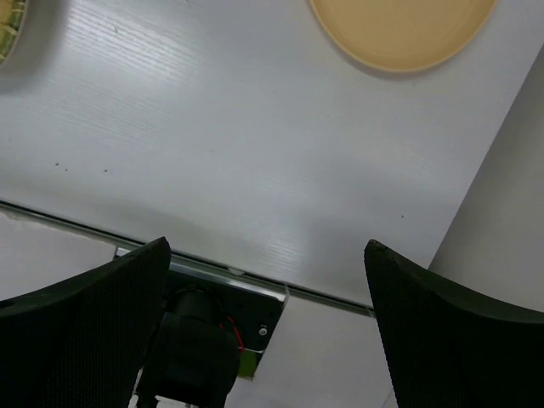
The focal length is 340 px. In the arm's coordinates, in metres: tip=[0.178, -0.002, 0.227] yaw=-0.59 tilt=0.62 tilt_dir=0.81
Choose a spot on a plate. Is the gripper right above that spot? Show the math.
Plate: at (395, 36)
Spot straight below the gripper: (251, 167)
Error right in the picture ≈ 0.148 m
Error up in the picture ≈ 0.131 m
Picture right, in the arm's axes = (cos(yaw), sin(yaw)) = (cos(-0.59), sin(-0.59)) = (0.831, -0.556)
Picture up, in the arm's axes = (-sin(yaw), cos(yaw)) = (0.556, 0.831)
Move = error right × picture right + error up × picture up = 0.148 × (0.831, -0.556) + 0.131 × (0.556, 0.831) = (0.196, 0.027) m
New position = tip + move = (0.178, -0.002) + (0.196, 0.027) = (0.374, 0.025) m
Distance to move = √(0.196² + 0.027²) = 0.198 m
Lined up (within 0.02 m)? 0.198 ≥ 0.02, so no
